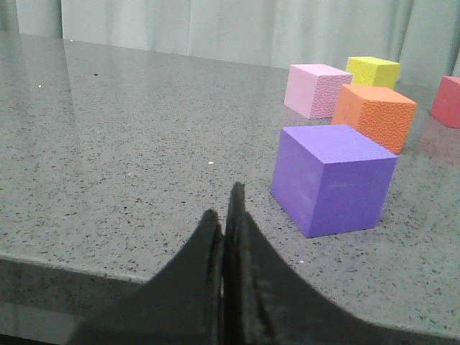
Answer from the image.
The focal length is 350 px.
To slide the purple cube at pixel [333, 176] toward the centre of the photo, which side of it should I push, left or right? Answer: right
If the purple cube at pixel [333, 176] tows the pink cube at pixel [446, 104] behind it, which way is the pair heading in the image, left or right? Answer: left
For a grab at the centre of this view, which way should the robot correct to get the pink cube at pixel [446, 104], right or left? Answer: right
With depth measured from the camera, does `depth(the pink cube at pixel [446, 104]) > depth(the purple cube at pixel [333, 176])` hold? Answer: yes
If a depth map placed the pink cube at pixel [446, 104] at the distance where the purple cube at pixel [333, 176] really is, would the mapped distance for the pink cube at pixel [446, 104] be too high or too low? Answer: too low
